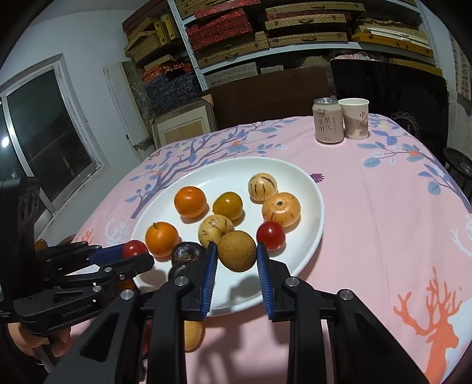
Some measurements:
Would the round brown fruit at [236, 247] go between two walls 0.05 metres apart? (Y/N)
=> Y
Compare the paper cup with the round brown fruit at [236, 247]: which one is closer to the camera?
=> I'd say the round brown fruit.
Tell me the distance between the camera and the white plate. Roughly is fine.
=> Depth: 0.16 metres.
